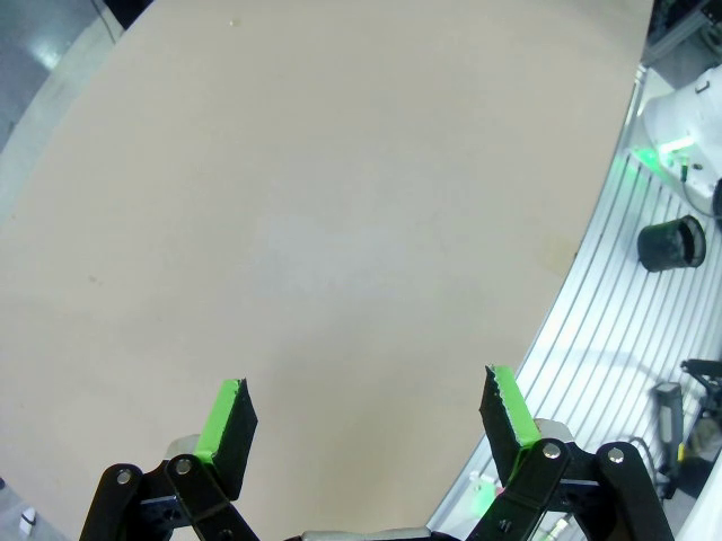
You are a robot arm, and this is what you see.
please estimate depth for the point at (300,336)
I'd estimate 15.3 inches.
In this picture, how far from the camera is the point at (94,344)?
14.5 inches, roughly.
Please identify which of the point at (569,409) and the point at (490,196) is nearest the camera.
The point at (490,196) sits closer.
Estimate the camera's range to the point at (621,453).
Approximately 3.3 inches.
Please give distance of the point at (193,19) from the point at (621,453).
Best guess: 21.9 inches.
Determine the distance from the point at (513,330) to the point at (490,196).
5.7 inches or so.
Depth estimate for the point at (193,19), please.
Maybe 15.9 inches.
How far is the point at (513,330) from where the picture was taken?
The point at (513,330) sits about 16.0 inches away.
